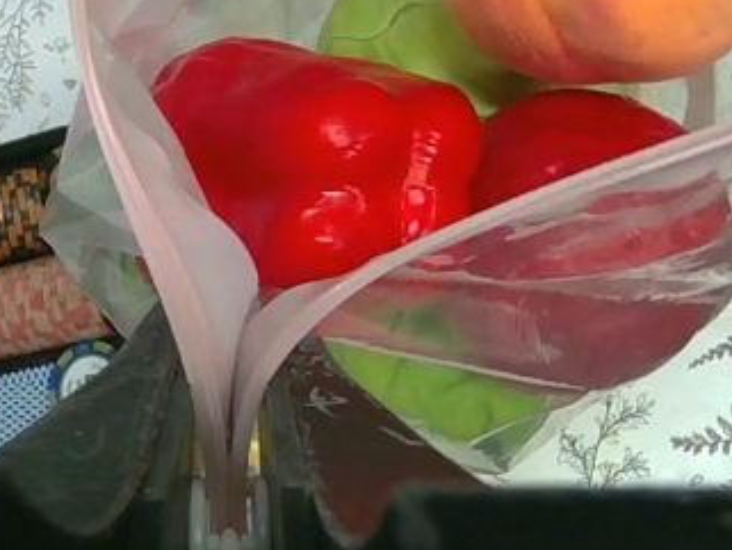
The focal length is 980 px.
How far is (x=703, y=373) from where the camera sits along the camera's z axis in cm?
38.1

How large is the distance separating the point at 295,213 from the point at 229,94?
3.2 cm

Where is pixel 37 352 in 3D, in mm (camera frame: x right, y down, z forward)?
(-144, 34, 420)

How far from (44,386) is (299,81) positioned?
0.269m

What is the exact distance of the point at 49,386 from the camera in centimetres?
41.5

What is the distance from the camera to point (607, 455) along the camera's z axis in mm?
385

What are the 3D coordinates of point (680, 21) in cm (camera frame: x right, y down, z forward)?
(6.3, -5.1, 20.3)

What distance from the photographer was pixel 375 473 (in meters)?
0.083

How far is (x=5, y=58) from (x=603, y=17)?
36.8 cm

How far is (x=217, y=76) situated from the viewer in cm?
20.7

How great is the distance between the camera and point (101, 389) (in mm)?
100

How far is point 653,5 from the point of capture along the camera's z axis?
0.656 ft

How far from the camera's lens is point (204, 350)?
0.374 ft

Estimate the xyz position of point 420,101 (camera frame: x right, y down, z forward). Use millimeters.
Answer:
(10, -35, 199)

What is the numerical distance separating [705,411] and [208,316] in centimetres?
29.6

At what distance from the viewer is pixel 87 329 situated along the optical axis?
40.5 cm
